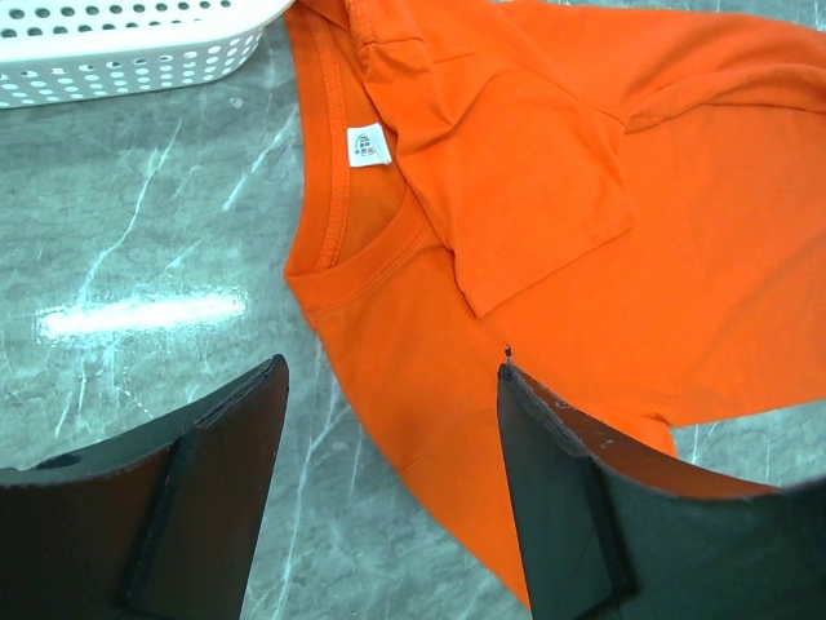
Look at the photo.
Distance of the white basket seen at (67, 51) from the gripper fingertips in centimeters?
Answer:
approximately 18.9 centimetres
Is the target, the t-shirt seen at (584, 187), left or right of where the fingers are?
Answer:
right
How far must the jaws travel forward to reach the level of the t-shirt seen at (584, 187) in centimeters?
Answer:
approximately 22.1 centimetres
